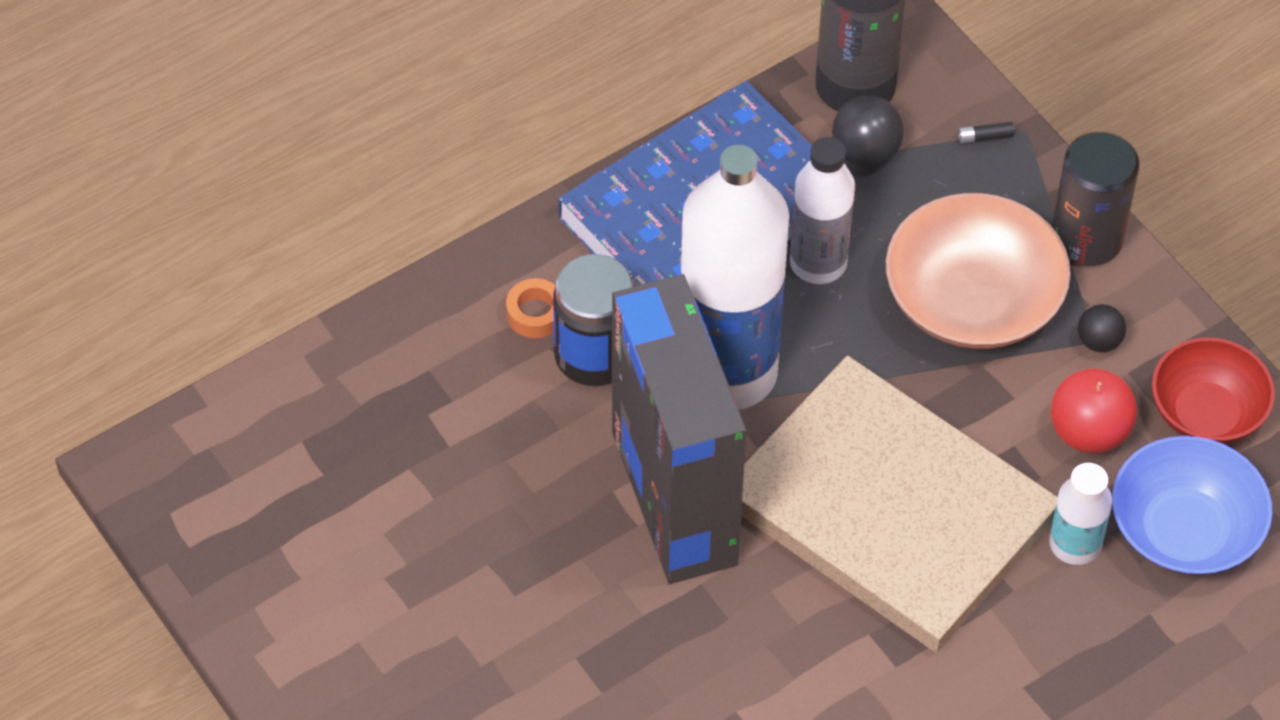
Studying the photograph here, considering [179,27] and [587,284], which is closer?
[587,284]

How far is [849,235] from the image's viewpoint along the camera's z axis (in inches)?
123.78

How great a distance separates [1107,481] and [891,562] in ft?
0.64

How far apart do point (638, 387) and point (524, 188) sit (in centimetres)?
144.1

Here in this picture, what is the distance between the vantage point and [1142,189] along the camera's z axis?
4320 mm

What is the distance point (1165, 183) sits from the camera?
4325 millimetres

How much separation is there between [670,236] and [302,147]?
1.27 m

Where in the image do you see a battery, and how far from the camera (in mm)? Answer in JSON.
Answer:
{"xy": [986, 132], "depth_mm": 3253}

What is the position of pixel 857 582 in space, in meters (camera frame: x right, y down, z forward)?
(0.183, 0.188, 2.978)

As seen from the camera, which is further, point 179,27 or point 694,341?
point 179,27

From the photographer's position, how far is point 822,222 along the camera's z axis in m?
3.10

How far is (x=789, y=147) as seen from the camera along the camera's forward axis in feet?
10.56

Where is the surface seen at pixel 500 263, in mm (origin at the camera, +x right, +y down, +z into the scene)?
(-126, -87, 3185)

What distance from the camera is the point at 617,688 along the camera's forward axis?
2950 mm

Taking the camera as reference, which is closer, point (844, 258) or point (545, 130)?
point (844, 258)

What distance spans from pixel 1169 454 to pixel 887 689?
0.33 m

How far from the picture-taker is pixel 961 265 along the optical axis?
3182 millimetres

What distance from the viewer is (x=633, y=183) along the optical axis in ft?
10.48
